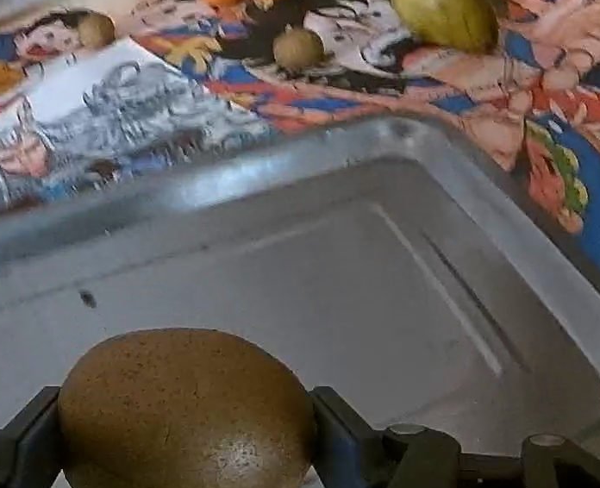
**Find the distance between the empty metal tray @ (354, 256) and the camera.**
26.4 centimetres

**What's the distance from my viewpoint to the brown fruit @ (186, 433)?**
11.2 centimetres

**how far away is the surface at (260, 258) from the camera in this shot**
26.8 centimetres

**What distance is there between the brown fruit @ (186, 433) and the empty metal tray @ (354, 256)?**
16.1 centimetres

